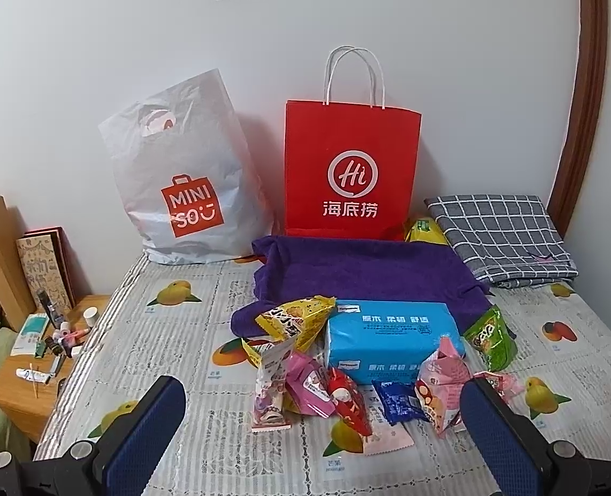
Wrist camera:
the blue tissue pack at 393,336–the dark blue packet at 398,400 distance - 2.7 in
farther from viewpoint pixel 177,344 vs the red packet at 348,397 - pixel 177,344
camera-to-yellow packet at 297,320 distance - 13.8 in
